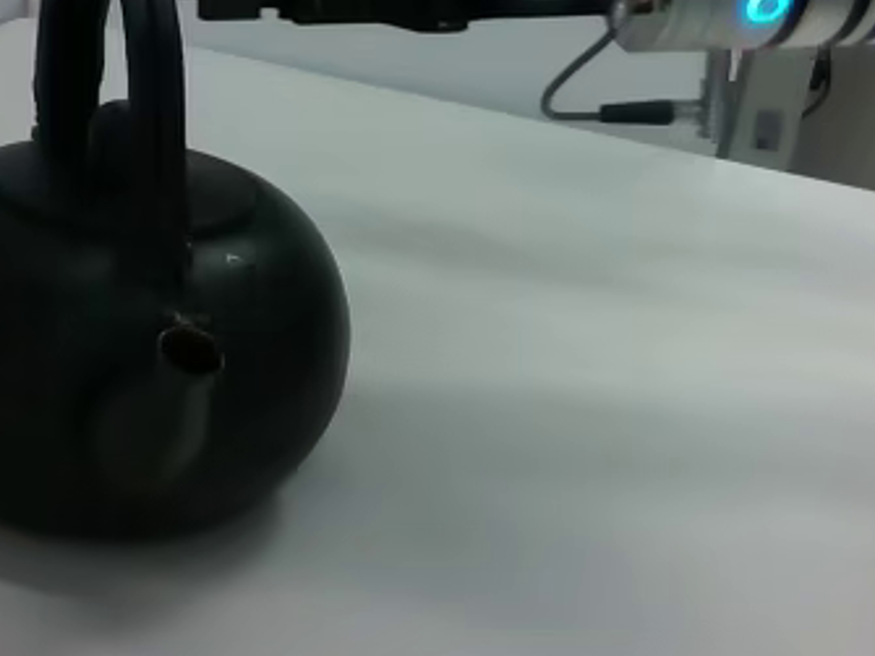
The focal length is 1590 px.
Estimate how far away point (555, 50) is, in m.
0.841
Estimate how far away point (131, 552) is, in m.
0.417
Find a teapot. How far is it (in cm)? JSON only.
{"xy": [108, 317], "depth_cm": 37.4}
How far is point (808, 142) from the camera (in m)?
1.929
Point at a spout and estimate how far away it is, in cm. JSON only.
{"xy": [155, 416], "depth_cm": 36.6}
